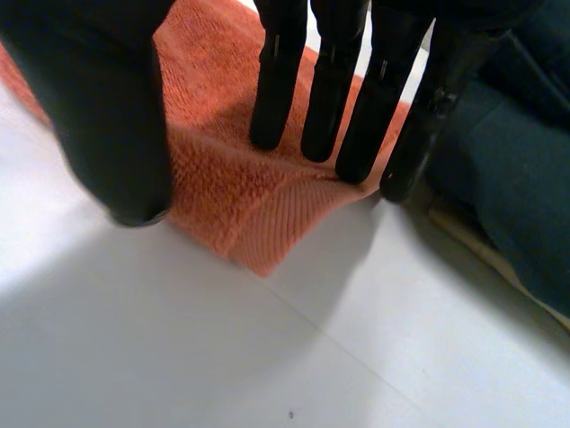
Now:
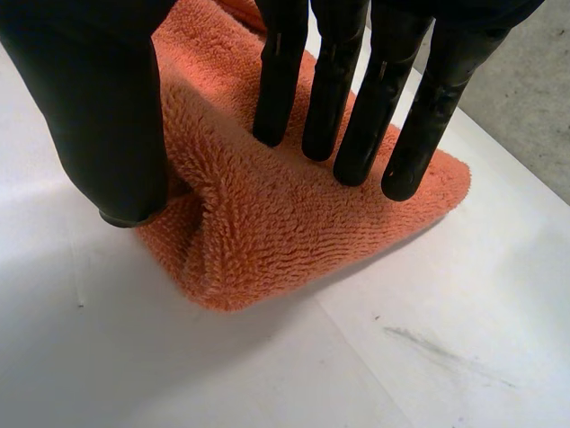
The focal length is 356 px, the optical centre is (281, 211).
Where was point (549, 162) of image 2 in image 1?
out of view
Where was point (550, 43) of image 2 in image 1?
out of view
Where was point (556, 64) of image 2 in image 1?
out of view
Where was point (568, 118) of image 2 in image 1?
out of view
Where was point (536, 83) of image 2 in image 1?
out of view
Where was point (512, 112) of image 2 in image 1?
out of view
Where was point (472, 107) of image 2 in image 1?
out of view
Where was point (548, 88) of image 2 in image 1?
out of view
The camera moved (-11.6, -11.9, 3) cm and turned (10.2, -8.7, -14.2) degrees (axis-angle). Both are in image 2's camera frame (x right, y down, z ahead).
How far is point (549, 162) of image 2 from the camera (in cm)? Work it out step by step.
Match in image 1: out of view, so can't triangulate
Depth by eye ~ 52.0 cm
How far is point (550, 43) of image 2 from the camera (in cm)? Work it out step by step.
Match in image 1: out of view, so can't triangulate
Depth by eye ~ 49.1 cm
